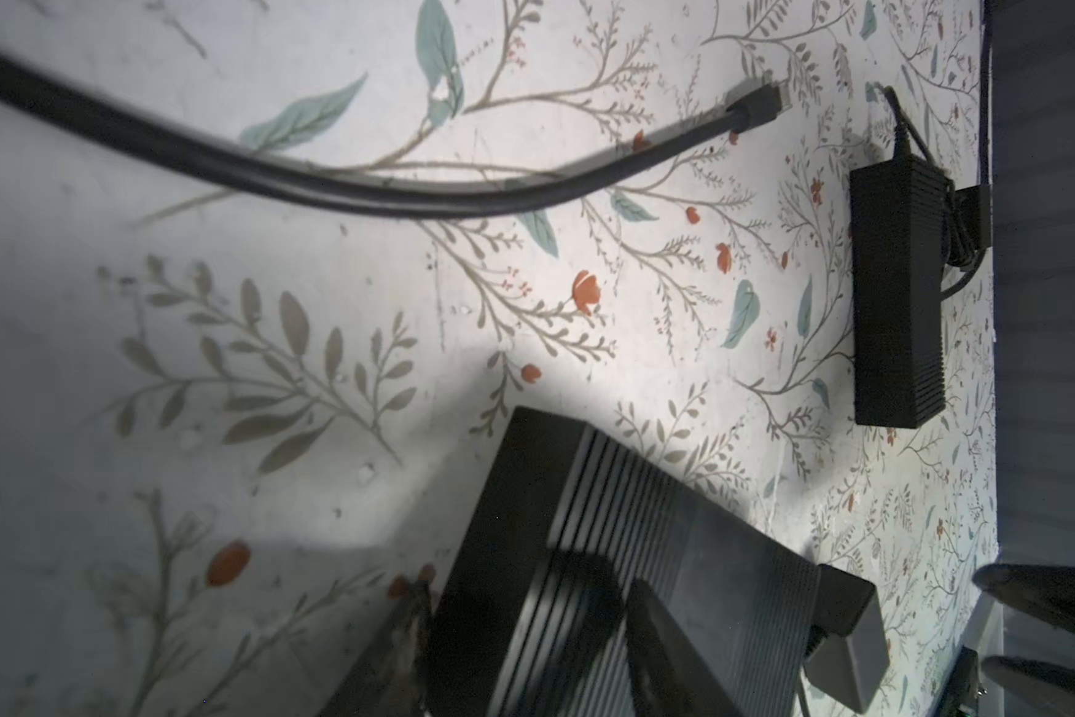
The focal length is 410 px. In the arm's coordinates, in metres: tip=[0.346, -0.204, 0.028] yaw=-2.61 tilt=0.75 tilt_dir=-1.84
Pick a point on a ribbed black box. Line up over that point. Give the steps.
Ribbed black box: at (897, 190)
Going straight down, the gripper lands at: (522, 608)
Offset right in the image: about 0.238 m
Offset up in the image: about 0.145 m
Image right, in the arm's axes = (cos(yaw), sin(yaw)) = (cos(-2.61), sin(-2.61)) = (-0.862, -0.507)
Image up, in the arm's axes = (-sin(yaw), cos(yaw)) = (0.507, -0.862)
Move = offset right * image right + offset up * image up = 0.238 * (-0.862, -0.507) + 0.145 * (0.507, -0.862) = (-0.132, -0.246) m
Target = tip + move = (0.346, -0.204) + (-0.132, -0.246) = (0.214, -0.450) m
Length of the move = sqrt((-0.132)^2 + (-0.246)^2) = 0.279 m
Lined up before the move (within 0.02 m)? 0.279 >= 0.02, so no
